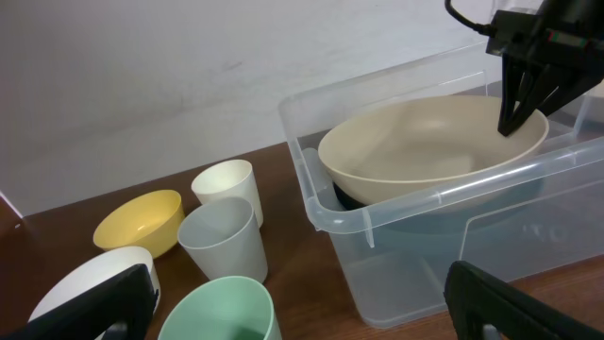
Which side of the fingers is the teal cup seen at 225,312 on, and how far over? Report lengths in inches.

Left: 2.3 inches

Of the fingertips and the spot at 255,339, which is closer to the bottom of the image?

The spot at 255,339

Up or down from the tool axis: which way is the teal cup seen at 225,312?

Down

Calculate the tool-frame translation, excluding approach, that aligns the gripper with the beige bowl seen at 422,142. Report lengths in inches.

Right: 6.0 inches, then down: 2.6 inches

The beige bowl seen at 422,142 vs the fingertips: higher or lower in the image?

Higher

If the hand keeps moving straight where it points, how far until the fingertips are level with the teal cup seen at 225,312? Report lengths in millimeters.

91 millimeters

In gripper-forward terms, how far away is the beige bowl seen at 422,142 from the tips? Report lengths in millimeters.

297 millimeters

